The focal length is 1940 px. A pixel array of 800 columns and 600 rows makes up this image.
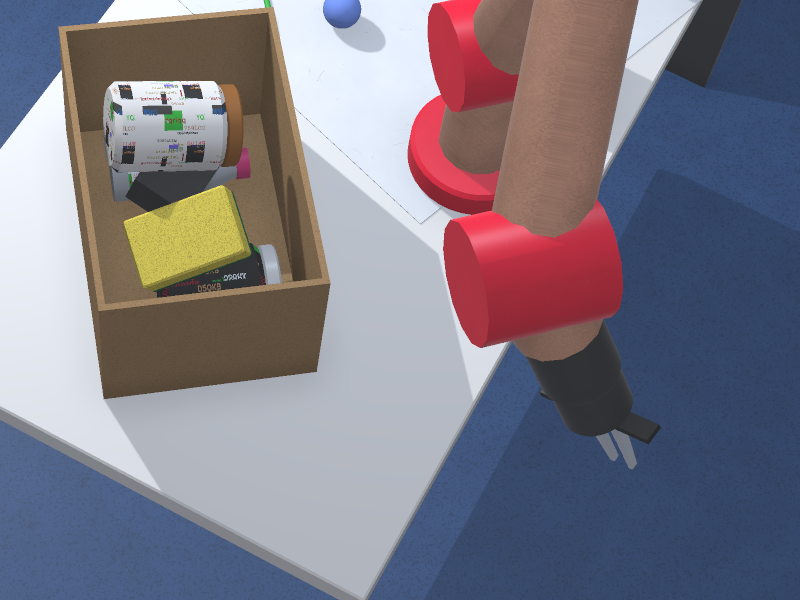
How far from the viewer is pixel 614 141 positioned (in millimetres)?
1994

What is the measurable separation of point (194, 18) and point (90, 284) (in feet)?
0.872

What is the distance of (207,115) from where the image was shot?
174.0 centimetres

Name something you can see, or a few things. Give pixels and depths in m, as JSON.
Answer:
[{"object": "jar", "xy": [172, 126], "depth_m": 1.730}]

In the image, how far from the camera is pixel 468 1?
176.3cm

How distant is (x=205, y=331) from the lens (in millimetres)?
1714

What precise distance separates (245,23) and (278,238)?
0.698ft

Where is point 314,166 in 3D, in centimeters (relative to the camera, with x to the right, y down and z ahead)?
(-8.5, -13.3, 194.0)

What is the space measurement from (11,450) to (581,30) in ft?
4.025

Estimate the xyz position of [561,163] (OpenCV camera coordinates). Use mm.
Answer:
(123, -104, 1474)

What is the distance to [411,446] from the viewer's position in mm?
1802

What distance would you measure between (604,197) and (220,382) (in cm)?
104.1

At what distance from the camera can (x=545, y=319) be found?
149.6 cm

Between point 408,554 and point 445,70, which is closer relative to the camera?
point 445,70

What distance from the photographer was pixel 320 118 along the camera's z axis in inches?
77.47

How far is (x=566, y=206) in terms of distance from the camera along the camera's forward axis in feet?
4.862

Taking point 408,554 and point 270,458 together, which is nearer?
point 270,458

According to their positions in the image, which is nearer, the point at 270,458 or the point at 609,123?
the point at 609,123
